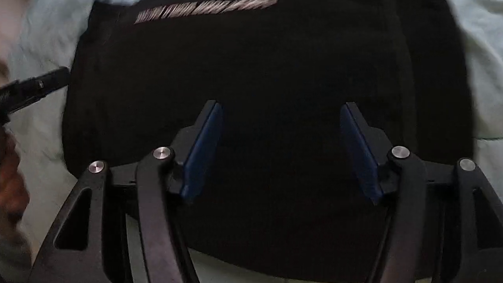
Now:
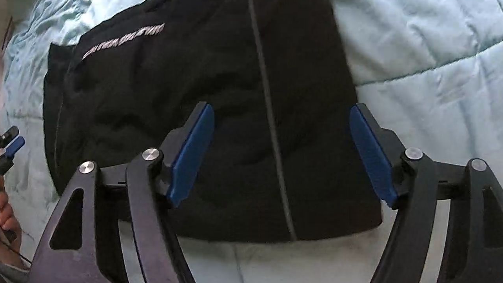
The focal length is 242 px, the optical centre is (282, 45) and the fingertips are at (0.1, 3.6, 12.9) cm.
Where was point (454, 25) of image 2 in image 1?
out of view
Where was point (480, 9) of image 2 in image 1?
out of view
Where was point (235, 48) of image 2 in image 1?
[368, 64]
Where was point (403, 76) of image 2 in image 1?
[498, 138]
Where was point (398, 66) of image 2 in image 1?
[498, 128]
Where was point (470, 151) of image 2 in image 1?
out of view
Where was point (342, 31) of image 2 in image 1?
[469, 84]
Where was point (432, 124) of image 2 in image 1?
out of view
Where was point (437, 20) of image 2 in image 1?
out of view
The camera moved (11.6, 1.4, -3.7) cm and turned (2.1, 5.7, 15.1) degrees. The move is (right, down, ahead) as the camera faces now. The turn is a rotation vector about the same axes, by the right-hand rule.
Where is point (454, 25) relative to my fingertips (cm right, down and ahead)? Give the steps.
In image 1: out of view, so can't triangulate
Depth ≈ 19.9 cm
Right of the camera ≈ 17.5 cm
Down from the camera ≈ -2.0 cm
From the fingertips = (right, down, depth) − fingertips = (17.5, -2.0, 19.9) − (0.1, 3.6, 12.9) = (17.4, -5.6, 7.0) cm
Between the fingers? no
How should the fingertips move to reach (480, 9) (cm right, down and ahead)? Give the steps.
In image 1: out of view, so can't triangulate
Depth ≈ 19.1 cm
Right of the camera ≈ 21.2 cm
Down from the camera ≈ -3.8 cm
From the fingertips = (right, down, depth) − fingertips = (21.2, -3.8, 19.1) − (0.1, 3.6, 12.9) = (21.1, -7.4, 6.2) cm
Between the fingers? no
